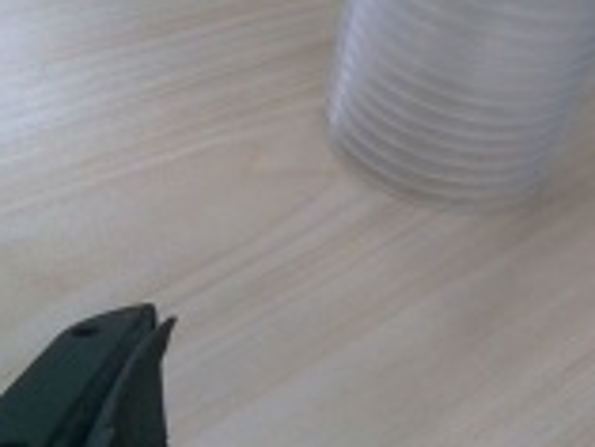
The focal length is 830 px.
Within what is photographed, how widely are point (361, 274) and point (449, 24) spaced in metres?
0.064

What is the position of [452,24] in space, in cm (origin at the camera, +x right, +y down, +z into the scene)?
(3.7, -4.7, 20.1)

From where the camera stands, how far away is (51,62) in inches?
10.05

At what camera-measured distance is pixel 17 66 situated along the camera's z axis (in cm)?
25.2

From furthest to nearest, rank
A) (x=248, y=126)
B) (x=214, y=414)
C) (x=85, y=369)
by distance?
(x=248, y=126), (x=214, y=414), (x=85, y=369)

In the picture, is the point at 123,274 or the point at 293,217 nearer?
the point at 123,274

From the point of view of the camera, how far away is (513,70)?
0.205 metres

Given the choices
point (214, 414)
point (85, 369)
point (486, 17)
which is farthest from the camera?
point (486, 17)

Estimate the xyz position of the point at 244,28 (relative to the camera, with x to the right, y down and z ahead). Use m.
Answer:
(-0.017, -0.065, 0.287)

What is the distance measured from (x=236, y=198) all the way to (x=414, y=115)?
2.05 inches

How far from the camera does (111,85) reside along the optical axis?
9.91 inches

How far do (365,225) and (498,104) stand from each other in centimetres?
4.7

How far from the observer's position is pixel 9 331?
0.182 metres

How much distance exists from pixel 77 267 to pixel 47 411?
0.414ft

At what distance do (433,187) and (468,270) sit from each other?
2.7cm

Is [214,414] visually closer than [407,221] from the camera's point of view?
Yes

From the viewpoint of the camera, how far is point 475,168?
22.5 centimetres

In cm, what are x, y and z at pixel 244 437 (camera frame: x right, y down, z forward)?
(-1.1, 4.5, 17.1)

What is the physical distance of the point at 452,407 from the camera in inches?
7.25

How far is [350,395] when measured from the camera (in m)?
0.183

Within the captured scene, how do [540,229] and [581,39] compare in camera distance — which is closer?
[581,39]

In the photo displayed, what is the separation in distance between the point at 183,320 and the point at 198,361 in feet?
0.040

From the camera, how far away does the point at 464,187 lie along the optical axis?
0.229 meters
